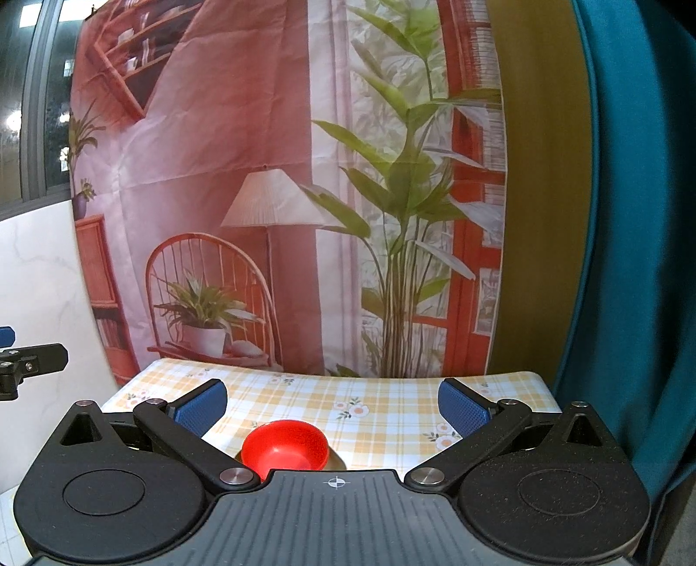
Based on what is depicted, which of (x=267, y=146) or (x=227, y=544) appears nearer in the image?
(x=227, y=544)

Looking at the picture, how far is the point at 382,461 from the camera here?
473 mm

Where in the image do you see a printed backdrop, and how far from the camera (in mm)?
(242,182), 676 mm

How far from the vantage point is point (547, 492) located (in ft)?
0.140

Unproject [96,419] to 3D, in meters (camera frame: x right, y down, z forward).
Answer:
(-0.066, 0.032, 0.069)

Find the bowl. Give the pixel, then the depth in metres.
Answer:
(285,449), 0.455 metres

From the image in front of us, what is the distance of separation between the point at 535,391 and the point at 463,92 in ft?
2.088

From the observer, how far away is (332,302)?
0.743 meters

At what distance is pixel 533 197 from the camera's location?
575 mm

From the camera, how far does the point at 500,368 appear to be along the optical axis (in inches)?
28.03

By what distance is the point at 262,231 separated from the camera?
710mm

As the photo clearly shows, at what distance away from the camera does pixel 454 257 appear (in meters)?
0.640

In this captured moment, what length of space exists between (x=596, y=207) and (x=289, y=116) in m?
0.728

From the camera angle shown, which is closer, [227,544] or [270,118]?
[227,544]

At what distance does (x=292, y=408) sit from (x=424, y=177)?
0.528m

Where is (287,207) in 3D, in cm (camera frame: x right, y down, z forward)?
(-10.1, -21.0, 67.8)

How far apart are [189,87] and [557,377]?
121.9cm

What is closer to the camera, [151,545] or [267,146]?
[151,545]

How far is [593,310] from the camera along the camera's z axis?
539 millimetres
